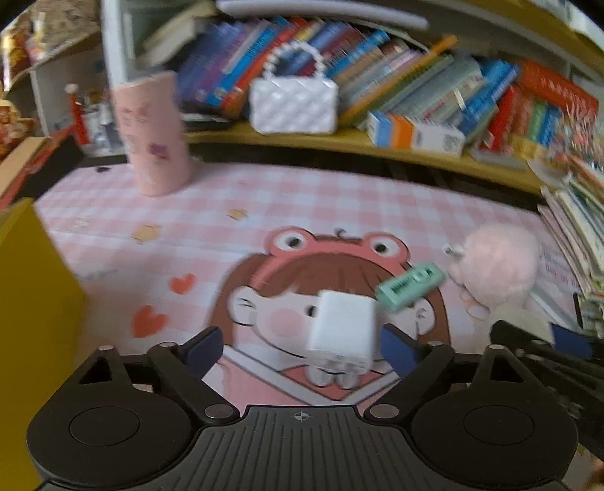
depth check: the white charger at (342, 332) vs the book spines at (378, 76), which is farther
book spines
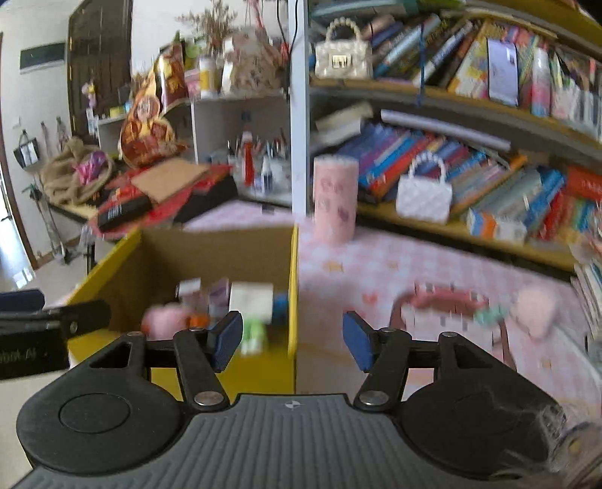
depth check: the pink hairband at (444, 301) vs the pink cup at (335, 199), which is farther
pink cup
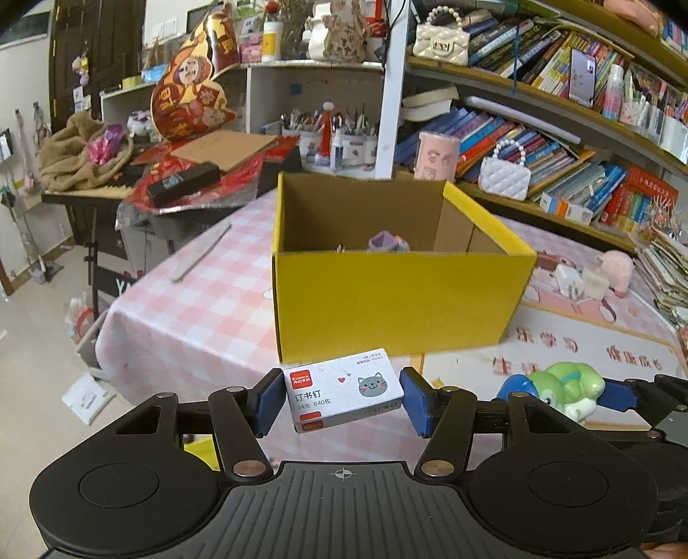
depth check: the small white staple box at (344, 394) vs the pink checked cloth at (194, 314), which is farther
pink checked cloth
